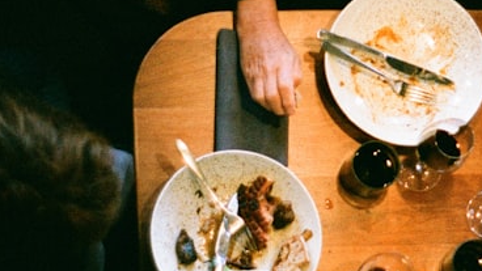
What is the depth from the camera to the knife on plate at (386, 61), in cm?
192.4
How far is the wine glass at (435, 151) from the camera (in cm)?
186.3
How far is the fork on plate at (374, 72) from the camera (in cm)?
193.7
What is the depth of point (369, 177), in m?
1.812
